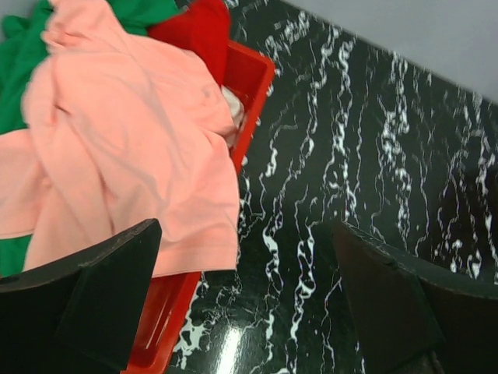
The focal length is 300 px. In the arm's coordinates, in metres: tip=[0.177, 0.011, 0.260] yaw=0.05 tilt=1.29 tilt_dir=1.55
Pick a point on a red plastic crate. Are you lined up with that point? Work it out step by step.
Red plastic crate: at (250, 72)
Where the gripper would land if lowered vertically: (202, 277)
Gap right in the picture ≈ 0.052 m
Gap up in the picture ≈ 0.310 m
Picture right, in the arm's axes = (cos(yaw), sin(yaw)) = (cos(0.05), sin(0.05)) = (0.999, 0.050)
Picture up, in the arm's axes = (-sin(yaw), cos(yaw)) = (-0.050, 0.999)
Move = gap right × picture right + gap up × picture up = 0.052 × (0.999, 0.050) + 0.310 × (-0.050, 0.999) = (0.036, 0.312) m
Target = tip + move = (0.177, 0.011) + (0.036, 0.312) = (0.213, 0.323) m
Distance to move = √(0.036² + 0.312²) = 0.314 m
Lined up (within 0.02 m)? 0.314 ≥ 0.02, so no
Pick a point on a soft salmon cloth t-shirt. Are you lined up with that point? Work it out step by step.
Soft salmon cloth t-shirt: at (121, 147)
Where the gripper would land if lowered vertically: (202, 277)
Gap right in the picture ≈ -0.091 m
Gap up in the picture ≈ 0.107 m
Picture right, in the arm's axes = (cos(yaw), sin(yaw)) = (cos(0.05), sin(0.05)) = (0.999, 0.050)
Picture up, in the arm's axes = (-sin(yaw), cos(yaw)) = (-0.050, 0.999)
Move = gap right × picture right + gap up × picture up = -0.091 × (0.999, 0.050) + 0.107 × (-0.050, 0.999) = (-0.096, 0.102) m
Target = tip + move = (0.177, 0.011) + (-0.096, 0.102) = (0.081, 0.113) m
Distance to move = √((-0.096)² + 0.102²) = 0.140 m
Lined up (within 0.02 m)? 0.140 ≥ 0.02, so no
